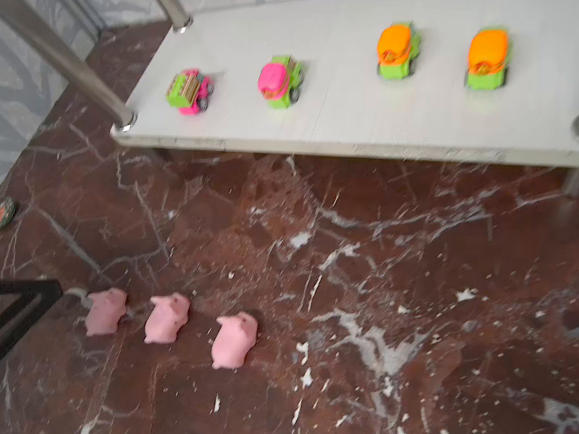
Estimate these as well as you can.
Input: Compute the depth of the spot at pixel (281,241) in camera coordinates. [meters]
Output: 0.386 m.
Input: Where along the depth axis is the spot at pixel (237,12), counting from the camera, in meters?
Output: 0.497 m.
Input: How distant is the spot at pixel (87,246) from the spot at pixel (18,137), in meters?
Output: 0.387 m.
